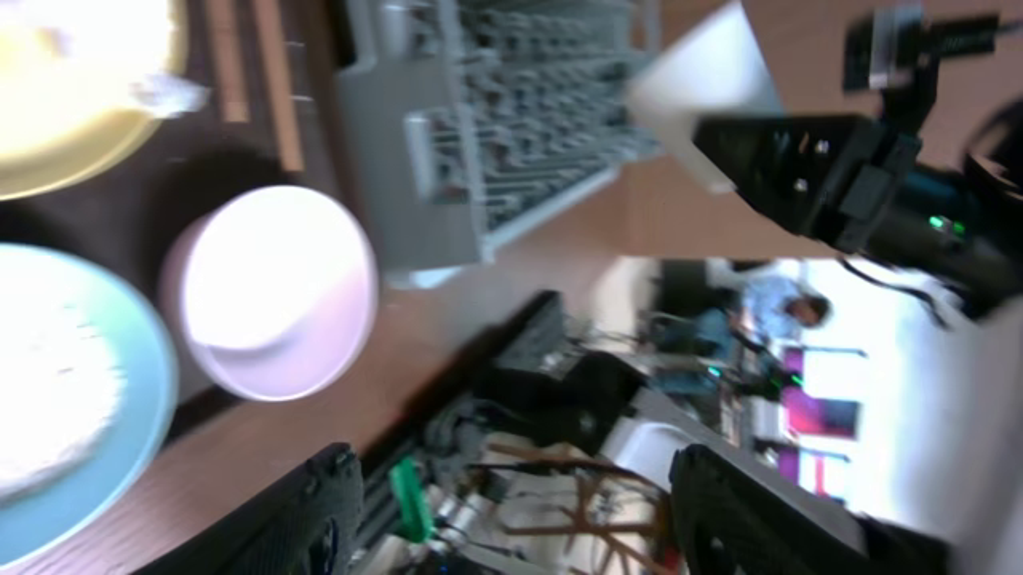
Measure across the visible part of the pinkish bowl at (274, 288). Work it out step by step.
Real size ≈ 12.2 cm
Edge pixels: (185, 349), (367, 240)
Size in the image = √((367 - 185)² + (349 - 240)²) = 212 px
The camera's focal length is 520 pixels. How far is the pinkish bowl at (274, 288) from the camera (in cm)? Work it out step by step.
Distance from the camera = focal length × real size / size in the image = 520 × 12.2 / 212 = 29.9 cm
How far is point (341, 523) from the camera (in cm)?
8.9
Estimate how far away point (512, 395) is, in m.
0.494
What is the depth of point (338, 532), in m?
0.087
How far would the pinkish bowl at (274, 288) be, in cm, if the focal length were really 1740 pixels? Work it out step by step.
Distance from the camera = focal length × real size / size in the image = 1740 × 12.2 / 212 = 100.1 cm
